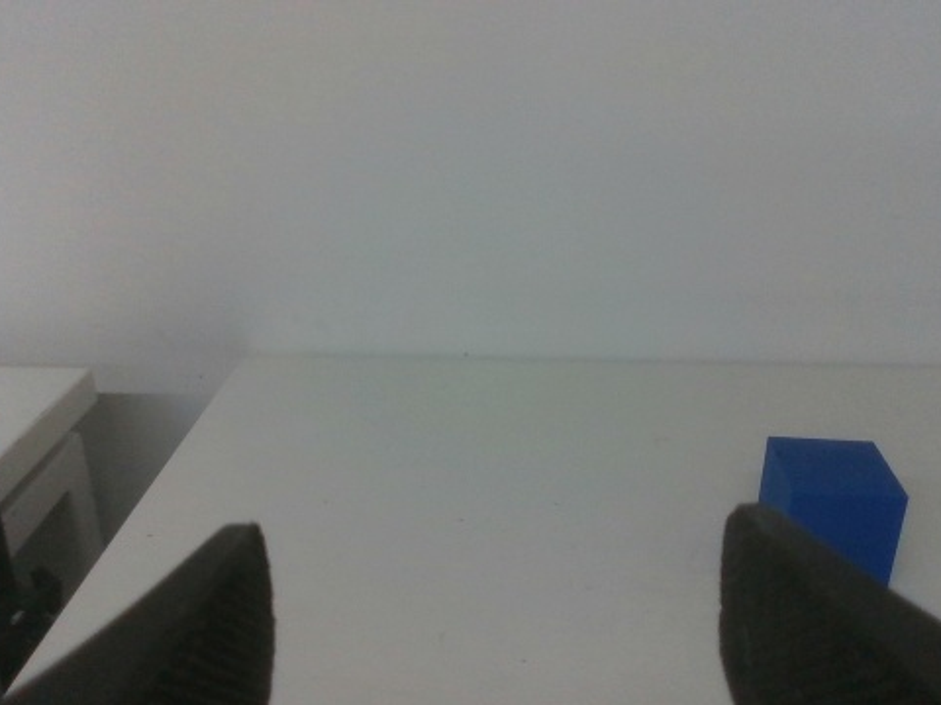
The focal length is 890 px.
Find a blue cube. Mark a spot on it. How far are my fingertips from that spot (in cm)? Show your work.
Where the fingertips would meet: pixel (513, 570), depth ~ 11.9 cm
Blue cube: pixel (832, 486), depth ~ 39.1 cm
Forward = object depth - fingertip depth = 39.1 - 11.9 = 27.2 cm
Right of the fingertips ~ 14.8 cm
Down from the fingertips ~ 2.9 cm
Distance = sqrt(forward**2 + right**2 + down**2) = sqrt(27.2**2 + 14.8**2 + 2.9**2) = 31.1 cm
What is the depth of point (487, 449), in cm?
54.9
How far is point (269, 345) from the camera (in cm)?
68.2
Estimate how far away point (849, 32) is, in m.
0.56
